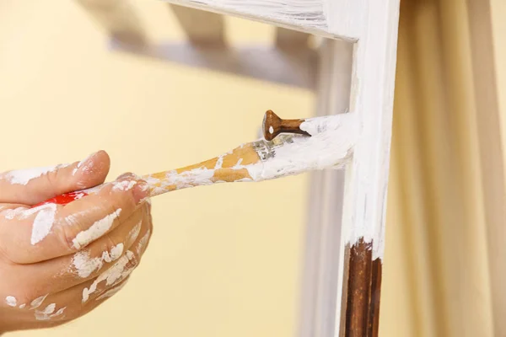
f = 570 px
### What's the overall length of the wooden brush handle, in mm?
Around 120 millimetres

### Compute the depth of the paintbrush in camera coordinates. Measure in mm.
Around 302 millimetres

### If you measured straight from the wooden brush handle located at x=187, y=175 to the paintbrush located at x=259, y=156 with a ruler, what would you get, in mm?
Around 39 millimetres

